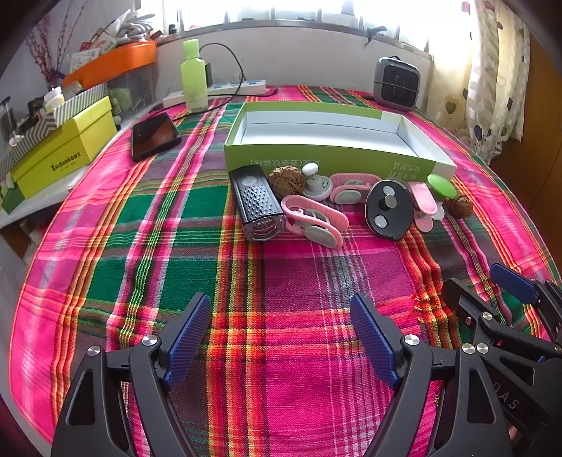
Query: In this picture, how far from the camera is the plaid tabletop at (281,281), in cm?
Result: 12.8 cm
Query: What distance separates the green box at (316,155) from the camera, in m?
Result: 0.170 m
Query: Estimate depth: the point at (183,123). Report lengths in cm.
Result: 30.5 cm
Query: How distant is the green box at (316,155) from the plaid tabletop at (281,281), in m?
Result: 0.108 m
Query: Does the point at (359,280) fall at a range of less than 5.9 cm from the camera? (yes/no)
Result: no
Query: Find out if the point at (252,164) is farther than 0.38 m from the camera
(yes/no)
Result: no
